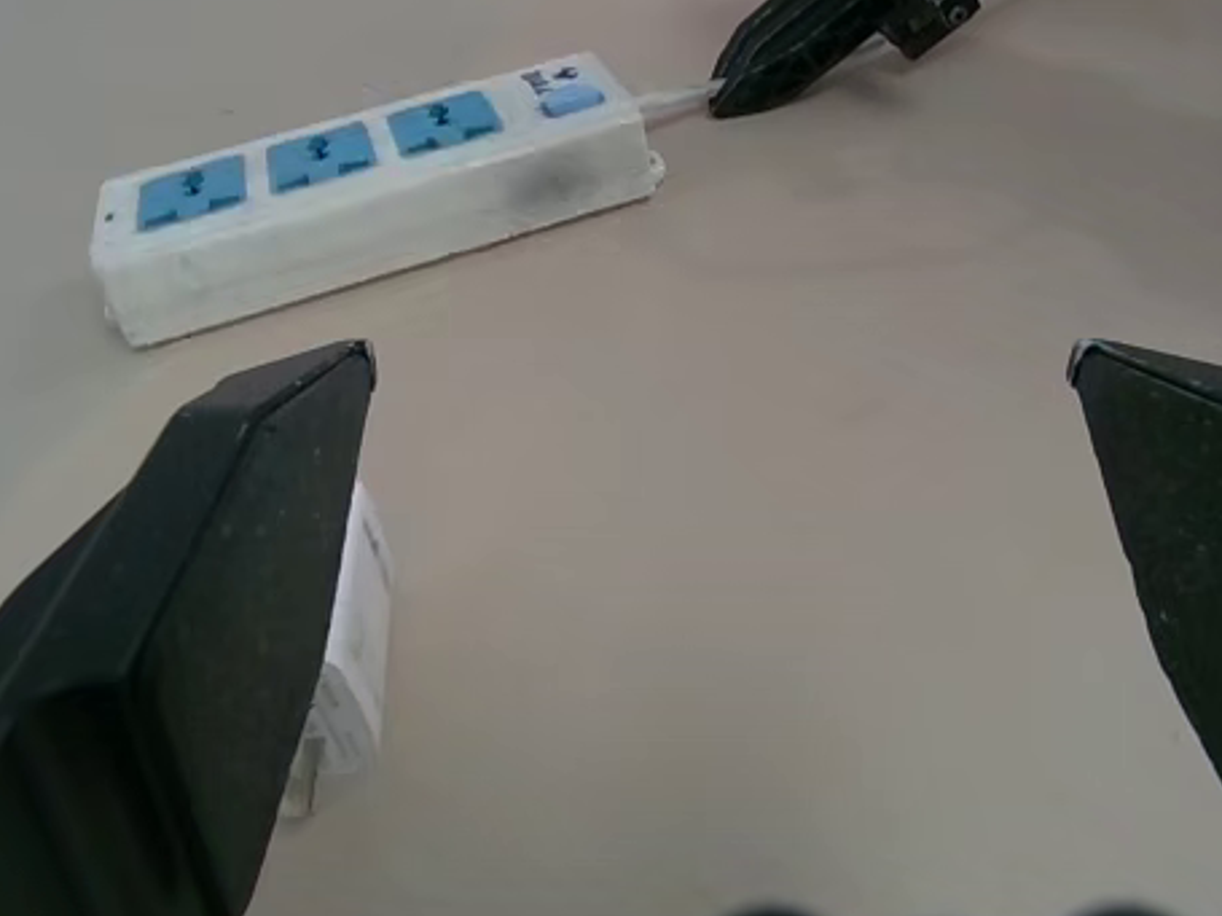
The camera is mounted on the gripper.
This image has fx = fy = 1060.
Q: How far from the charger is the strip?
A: 16.0 cm
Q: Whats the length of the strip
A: 17.0 cm
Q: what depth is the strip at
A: 32.2 cm
